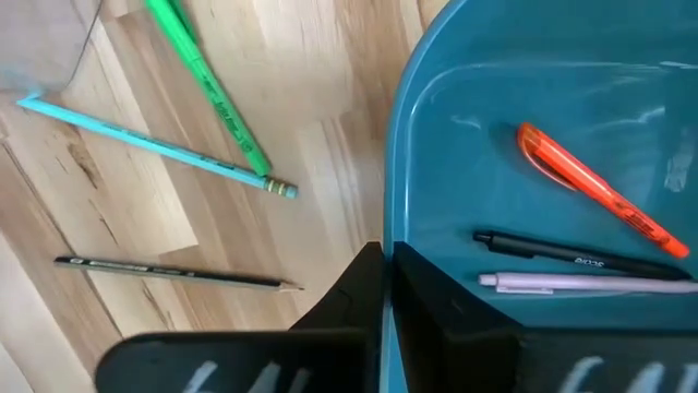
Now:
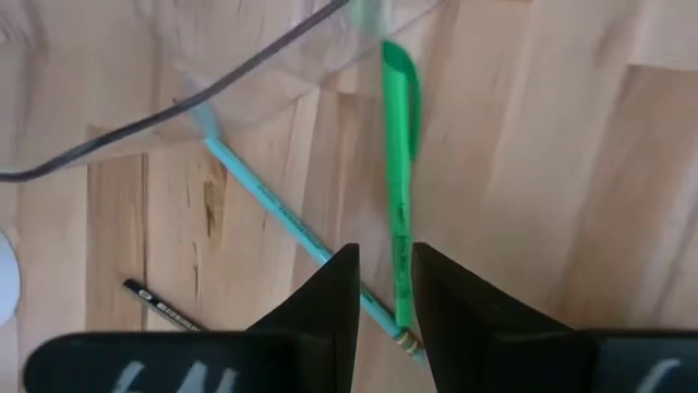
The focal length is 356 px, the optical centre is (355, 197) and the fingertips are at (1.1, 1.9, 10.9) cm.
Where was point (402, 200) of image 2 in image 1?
[203, 74]
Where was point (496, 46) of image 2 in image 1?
out of view
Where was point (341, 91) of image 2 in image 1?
[117, 15]
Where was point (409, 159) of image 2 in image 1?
[192, 41]
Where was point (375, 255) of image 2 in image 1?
[219, 134]
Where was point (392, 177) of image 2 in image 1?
[185, 59]
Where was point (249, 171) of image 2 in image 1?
[89, 117]
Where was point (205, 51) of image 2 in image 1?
out of view
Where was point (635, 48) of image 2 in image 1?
out of view
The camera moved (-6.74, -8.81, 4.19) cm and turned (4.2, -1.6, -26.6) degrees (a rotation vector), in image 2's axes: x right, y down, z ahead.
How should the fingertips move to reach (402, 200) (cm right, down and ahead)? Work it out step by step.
Match in image 1: (203, 74)
Lens distortion: small
With the camera's turn undone = (203, 74) rotated by (-4.2, 1.6, 26.6) degrees = (281, 52)
Disparity in y = 52 - 200 = -148 px
Pixels from centre = 52 - 197 = -145 px
Depth = (focal length * move down - pixels from centre * move ahead) / disparity = (356 * (-8.81) - (-145) * 4.19) / (-148) = (-3136.36 - (-607.55)) / (-148) = -2528.81 / (-148) = 17.1 cm
Right of the camera = (x - centre x) * depth / focal length = (402 - 355) * 17.1 / 356 = 2.3 cm
Down from the camera = (y - centre y) * depth / focal length = (200 - 197) * 17.1 / 356 = 0.1 cm
From the fingertips = (right, down, depth) - fingertips = (2.3, 0.1, 17.1) - (1.1, 1.9, 10.9) = (1.2, -1.8, 6.2) cm
Between the fingers? no
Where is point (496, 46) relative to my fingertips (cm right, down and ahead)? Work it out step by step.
Match in image 1: out of view, so can't triangulate
Depth by eye: about 16.1 cm
Right of the camera = (x - centre x) * depth / focal length = (496 - 355) * 16.1 / 356 = 6.4 cm
Down from the camera = (y - centre y) * depth / focal length = (46 - 197) * 16.1 / 356 = -6.8 cm
From the fingertips = (right, down, depth) - fingertips = (6.4, -6.8, 16.1) - (1.1, 1.9, 10.9) = (5.3, -8.7, 5.2) cm
Between the fingers? no
